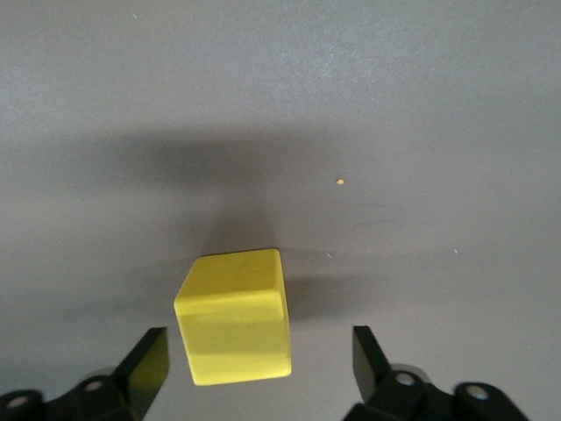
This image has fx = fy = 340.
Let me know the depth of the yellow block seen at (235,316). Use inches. 6.0
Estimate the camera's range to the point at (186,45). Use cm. 16.3
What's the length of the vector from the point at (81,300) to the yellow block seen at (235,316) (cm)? 11.1
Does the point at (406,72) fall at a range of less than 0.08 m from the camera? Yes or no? no
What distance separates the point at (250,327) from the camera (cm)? 15.4
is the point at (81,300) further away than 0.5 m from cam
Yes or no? no
